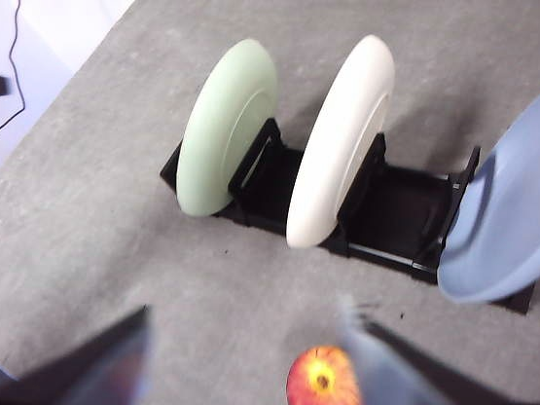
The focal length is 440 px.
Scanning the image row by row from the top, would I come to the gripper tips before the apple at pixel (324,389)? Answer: yes
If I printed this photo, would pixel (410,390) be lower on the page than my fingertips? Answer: yes
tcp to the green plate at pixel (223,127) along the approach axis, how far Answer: 31.1 cm
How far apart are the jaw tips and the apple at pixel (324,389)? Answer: 25.2 cm
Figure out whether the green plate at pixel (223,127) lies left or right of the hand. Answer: left
